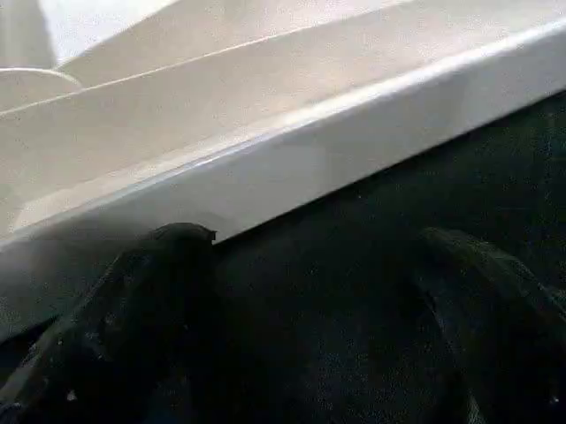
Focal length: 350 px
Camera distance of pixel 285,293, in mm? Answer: About 116mm
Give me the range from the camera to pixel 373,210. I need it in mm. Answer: About 131mm
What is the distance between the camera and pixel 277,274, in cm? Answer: About 11.9cm
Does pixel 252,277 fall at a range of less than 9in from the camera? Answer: Yep
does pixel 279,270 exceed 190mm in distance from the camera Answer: Nope
